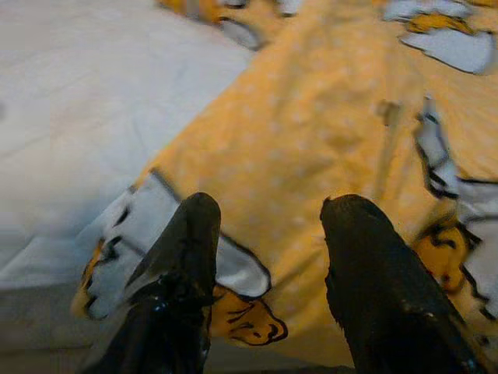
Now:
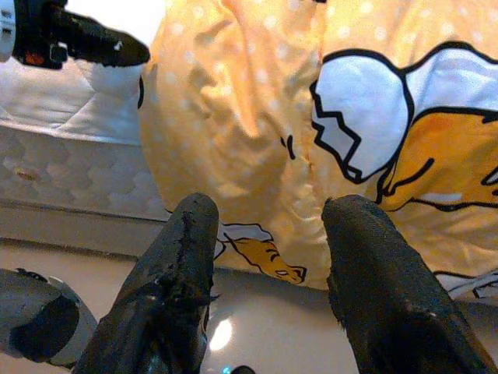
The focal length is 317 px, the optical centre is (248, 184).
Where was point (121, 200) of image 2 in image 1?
[67, 337]
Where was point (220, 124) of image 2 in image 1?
hidden
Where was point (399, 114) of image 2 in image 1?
hidden
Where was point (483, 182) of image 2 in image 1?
hidden
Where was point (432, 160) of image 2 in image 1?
hidden
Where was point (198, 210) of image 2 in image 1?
on the gripper
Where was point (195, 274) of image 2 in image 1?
on the gripper
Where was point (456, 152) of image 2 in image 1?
hidden
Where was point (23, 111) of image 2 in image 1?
out of view
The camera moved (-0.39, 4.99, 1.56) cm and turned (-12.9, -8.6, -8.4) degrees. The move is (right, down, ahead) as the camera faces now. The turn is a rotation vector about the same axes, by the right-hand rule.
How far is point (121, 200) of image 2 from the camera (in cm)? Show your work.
Match in image 1: (67, 337)
Lens distortion: small
Without the rotation = (67, 337) rotated by (12.9, 8.6, 8.4) degrees = (122, 229)
Parallax in y = 229 − 200 = 29 px
Pixels from centre = 229 − 184 = 45 px
Depth = (focal length × move down − pixels from centre × move ahead) / parallax = (317 × 4.99 − 45 × 1.56) / 29 = (1581.83 − 70.2) / 29 = 1511.63 / 29 = 52.1 cm
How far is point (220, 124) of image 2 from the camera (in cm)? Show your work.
Match in image 1: hidden, so can't triangulate
Estimated depth ≈ 33.0 cm
